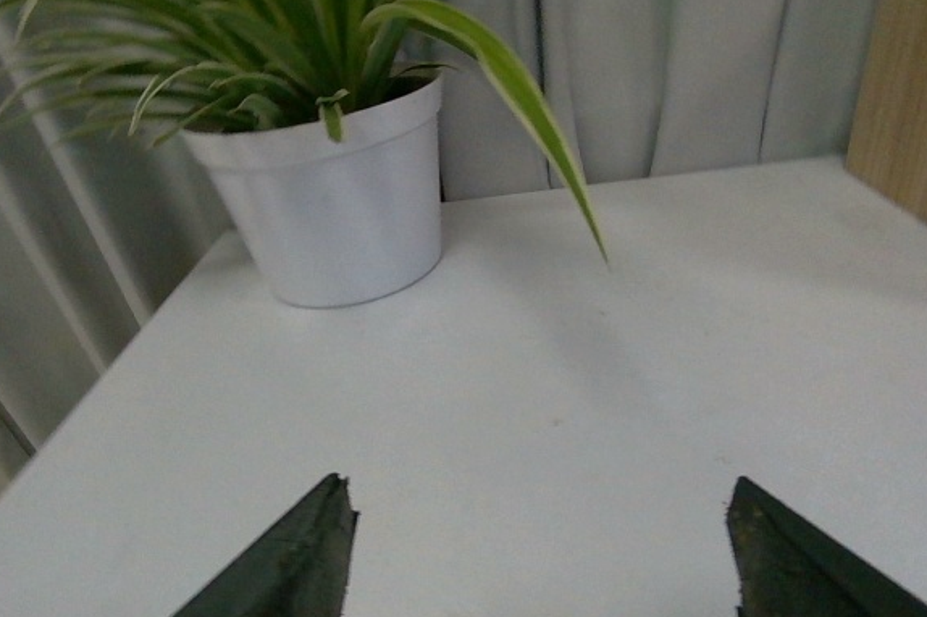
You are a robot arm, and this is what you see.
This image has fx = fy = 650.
forward distance from the jaw tips along the tool axis to the plant at pixel column 170, row 57 (cm)	36.1
side shift to align with the plant at pixel column 170, row 57 (cm; count left as positive)	+19.2
Aim at the plant at pixel column 170, row 57 image vertical direction	up
